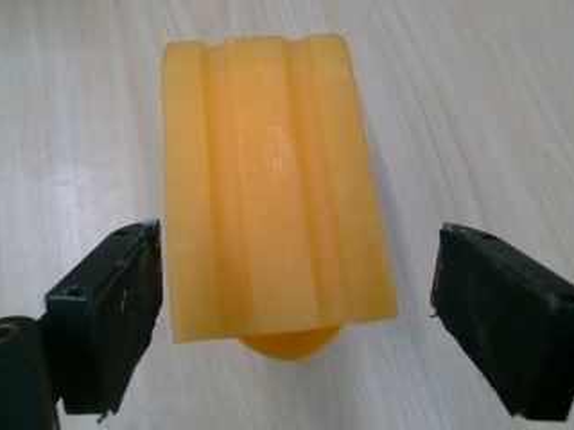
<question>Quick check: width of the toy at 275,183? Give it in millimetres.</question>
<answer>72 millimetres</answer>
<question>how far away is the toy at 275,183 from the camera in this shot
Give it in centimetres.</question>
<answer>13.1 centimetres</answer>
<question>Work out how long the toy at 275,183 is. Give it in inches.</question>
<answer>4.8 inches</answer>
